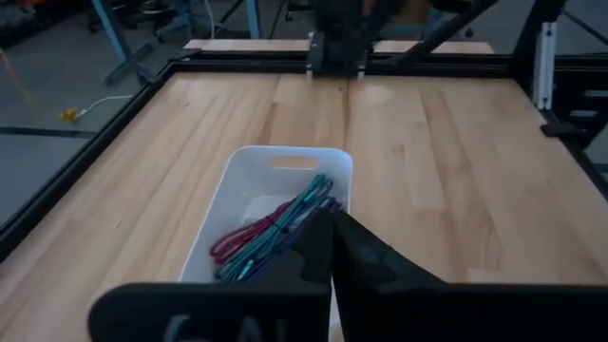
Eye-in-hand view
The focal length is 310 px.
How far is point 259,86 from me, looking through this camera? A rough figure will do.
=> About 64 centimetres.
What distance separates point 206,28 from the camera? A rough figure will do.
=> About 314 centimetres.
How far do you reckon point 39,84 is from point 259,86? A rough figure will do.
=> About 300 centimetres.
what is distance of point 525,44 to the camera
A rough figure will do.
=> About 58 centimetres.
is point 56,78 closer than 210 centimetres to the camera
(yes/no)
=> No.
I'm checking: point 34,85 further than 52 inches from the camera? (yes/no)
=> Yes.
